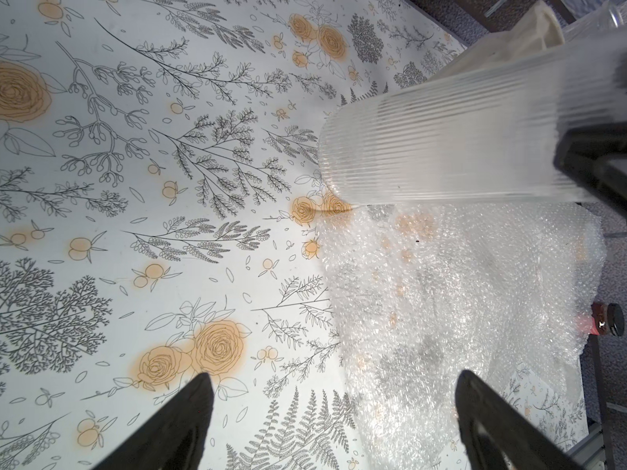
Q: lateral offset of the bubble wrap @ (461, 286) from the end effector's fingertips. Should be 19.7 cm to the right.
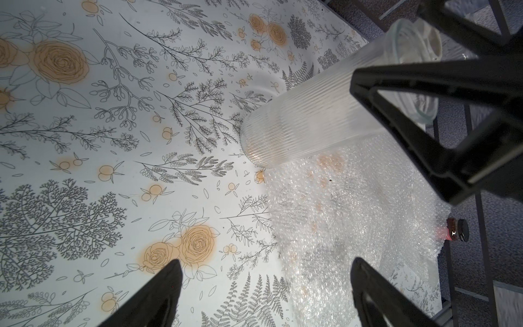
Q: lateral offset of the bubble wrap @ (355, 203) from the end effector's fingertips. Should be 19.4 cm to the right.
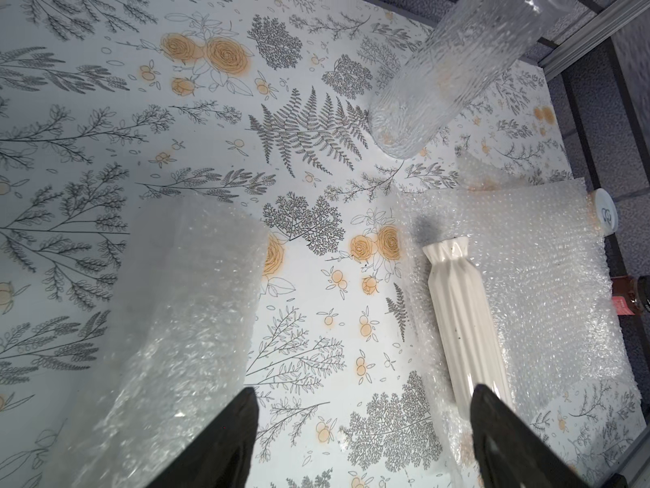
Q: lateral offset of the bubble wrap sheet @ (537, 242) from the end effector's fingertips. Should be 27.8 cm to the right.
